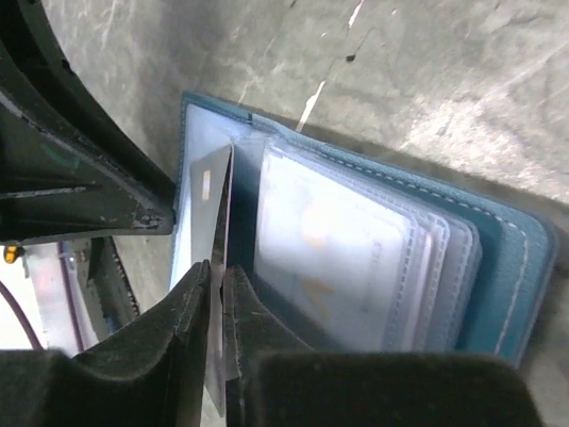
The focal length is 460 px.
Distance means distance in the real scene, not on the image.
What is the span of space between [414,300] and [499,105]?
0.045 meters

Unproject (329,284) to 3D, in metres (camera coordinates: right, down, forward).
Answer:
(0.012, 0.019, 0.126)

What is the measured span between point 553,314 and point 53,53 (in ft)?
0.663

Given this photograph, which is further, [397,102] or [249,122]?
[249,122]

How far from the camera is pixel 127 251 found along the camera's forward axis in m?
0.311

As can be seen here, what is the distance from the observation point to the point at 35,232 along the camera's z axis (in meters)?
0.189

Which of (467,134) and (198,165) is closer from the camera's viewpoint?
(467,134)

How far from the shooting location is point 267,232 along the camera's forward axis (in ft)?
0.463

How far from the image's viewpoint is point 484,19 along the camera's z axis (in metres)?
0.094

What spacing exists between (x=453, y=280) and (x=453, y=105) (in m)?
0.037

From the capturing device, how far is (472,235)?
3.91 inches

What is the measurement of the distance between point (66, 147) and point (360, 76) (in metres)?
0.116

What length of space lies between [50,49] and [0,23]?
0.069 feet

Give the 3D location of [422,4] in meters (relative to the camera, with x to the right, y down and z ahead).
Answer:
(0.030, -0.046, 0.105)

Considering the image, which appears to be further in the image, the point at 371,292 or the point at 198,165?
the point at 198,165

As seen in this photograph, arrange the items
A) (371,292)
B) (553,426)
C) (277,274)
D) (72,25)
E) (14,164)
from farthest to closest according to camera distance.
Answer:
(72,25) > (14,164) > (277,274) > (371,292) > (553,426)

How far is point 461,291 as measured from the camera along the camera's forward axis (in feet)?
0.336

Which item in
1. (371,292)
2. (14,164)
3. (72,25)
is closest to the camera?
(371,292)

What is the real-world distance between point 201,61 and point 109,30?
13.0cm

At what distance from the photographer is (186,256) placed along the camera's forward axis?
0.186 m

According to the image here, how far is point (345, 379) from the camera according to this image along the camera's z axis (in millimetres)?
33

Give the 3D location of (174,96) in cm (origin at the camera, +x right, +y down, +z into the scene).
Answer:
(-5.2, -5.5, 21.3)

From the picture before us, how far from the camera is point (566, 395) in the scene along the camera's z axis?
0.091 meters
